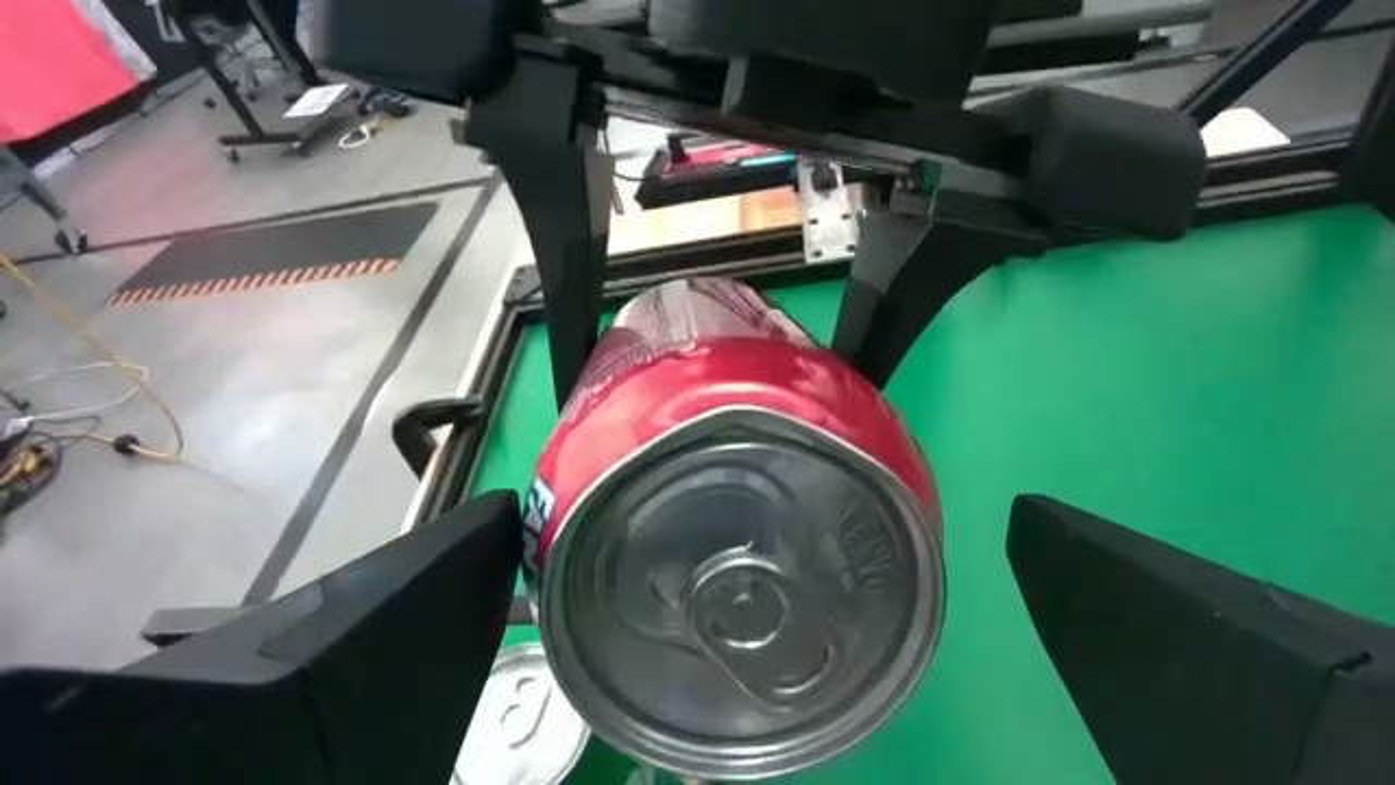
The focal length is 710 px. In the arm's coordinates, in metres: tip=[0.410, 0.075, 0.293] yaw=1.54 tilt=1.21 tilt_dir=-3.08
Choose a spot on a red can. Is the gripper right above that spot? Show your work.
Red can: pixel (731, 572)
Spot straight below the gripper: (769, 522)
Error right in the image ~ -0.005 m
Error up in the image ~ -0.013 m
Image right, in the arm's axes = (cos(yaw), sin(yaw)) = (cos(1.54), sin(1.54)) = (0.031, 1.000)
Image up, in the arm's axes = (-sin(yaw), cos(yaw)) = (-1.000, 0.031)
Move = error right * image right + error up * image up = -0.005 * (0.031, 1.000) + (-0.013) * (-1.000, 0.031) = (0.013, -0.005) m
Goal = tip + move = (0.410, 0.075) + (0.013, -0.005) = (0.423, 0.070) m
Distance to move = sqrt(0.013**2 + (-0.005)**2) = 0.014 m
Lined up (within 0.02 m)? 0.014 < 0.02, so yes
